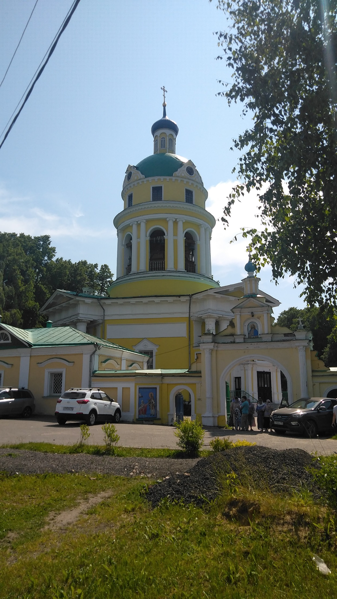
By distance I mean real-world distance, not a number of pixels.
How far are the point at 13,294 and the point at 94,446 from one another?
111 feet

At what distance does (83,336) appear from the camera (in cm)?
2491

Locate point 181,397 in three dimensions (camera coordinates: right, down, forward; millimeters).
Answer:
(663, 4919, 22219)

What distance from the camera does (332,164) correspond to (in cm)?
767

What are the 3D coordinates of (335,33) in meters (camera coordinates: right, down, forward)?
(2.75, -4.38, 7.28)

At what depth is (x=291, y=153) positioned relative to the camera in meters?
7.62

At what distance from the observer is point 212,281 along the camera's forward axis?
3562cm

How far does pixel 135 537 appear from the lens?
5262 mm

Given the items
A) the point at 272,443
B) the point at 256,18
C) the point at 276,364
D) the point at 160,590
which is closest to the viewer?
the point at 160,590

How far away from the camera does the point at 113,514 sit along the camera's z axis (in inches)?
240

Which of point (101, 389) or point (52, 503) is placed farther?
point (101, 389)

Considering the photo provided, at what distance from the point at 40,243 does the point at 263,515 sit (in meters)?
51.6

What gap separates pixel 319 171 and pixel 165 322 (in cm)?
2428

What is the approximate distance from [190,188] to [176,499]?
105 ft

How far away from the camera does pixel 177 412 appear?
22.5m

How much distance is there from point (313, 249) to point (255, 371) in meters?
26.6

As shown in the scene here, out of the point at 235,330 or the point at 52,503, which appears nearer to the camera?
the point at 52,503

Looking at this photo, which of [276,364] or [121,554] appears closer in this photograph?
[121,554]

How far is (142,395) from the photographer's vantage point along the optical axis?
854 inches

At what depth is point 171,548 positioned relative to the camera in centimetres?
489

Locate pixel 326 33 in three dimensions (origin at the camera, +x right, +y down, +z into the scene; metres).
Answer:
(2.62, -4.40, 7.32)

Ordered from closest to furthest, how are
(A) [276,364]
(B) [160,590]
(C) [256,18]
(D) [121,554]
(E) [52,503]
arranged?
(B) [160,590], (D) [121,554], (E) [52,503], (C) [256,18], (A) [276,364]

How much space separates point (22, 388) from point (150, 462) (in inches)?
613
